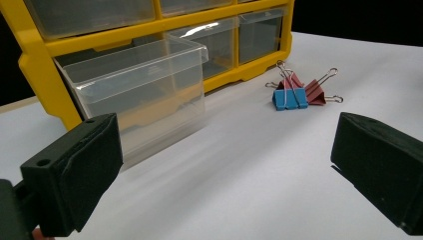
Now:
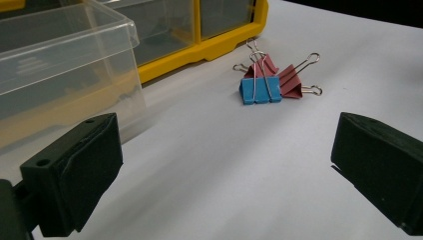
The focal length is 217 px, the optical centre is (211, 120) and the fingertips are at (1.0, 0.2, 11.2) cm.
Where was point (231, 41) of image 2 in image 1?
[263, 65]
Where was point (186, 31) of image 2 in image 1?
[226, 58]
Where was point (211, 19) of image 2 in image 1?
[245, 49]
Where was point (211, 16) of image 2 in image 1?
[244, 47]
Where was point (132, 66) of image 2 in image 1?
[197, 79]
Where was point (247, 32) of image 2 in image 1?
[275, 58]
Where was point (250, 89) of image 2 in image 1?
[282, 98]
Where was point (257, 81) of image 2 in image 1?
[287, 92]
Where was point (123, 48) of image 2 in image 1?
[193, 64]
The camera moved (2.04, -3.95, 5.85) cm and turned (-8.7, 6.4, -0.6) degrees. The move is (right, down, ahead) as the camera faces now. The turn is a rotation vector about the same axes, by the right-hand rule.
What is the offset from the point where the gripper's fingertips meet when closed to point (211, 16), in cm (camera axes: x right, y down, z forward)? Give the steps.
Same point in image 1: (244, 47)
Lens distortion: small, but the point shifts too little to triangulate reliably
Depth by eye: about 28.4 cm
Right of the camera = (x - centre x) * depth / focal length = (211 - 211) * 28.4 / 217 = 0.0 cm
Down from the camera = (y - centre y) * depth / focal length = (16 - 120) * 28.4 / 217 = -13.6 cm
From the fingertips = (right, down, depth) - fingertips = (0.0, -13.6, 28.4) - (1.0, 0.2, 11.2) = (-1.0, -13.8, 17.2) cm
Between the fingers? no
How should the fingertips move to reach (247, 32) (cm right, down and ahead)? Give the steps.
Same point in image 1: (275, 58)
Lens distortion: small
With the camera's turn undone = (275, 58) rotated by (8.7, -6.4, 0.6) degrees = (253, 23)
Shift in y = 23 - 32 = -9 px, too small to triangulate
Depth by eye: about 33.1 cm
Right of the camera = (x - centre x) * depth / focal length = (247 - 211) * 33.1 / 217 = 5.5 cm
Down from the camera = (y - centre y) * depth / focal length = (32 - 120) * 33.1 / 217 = -13.4 cm
From the fingertips = (right, down, depth) - fingertips = (5.5, -13.4, 33.1) - (1.0, 0.2, 11.2) = (4.5, -13.6, 21.9) cm
Between the fingers? no
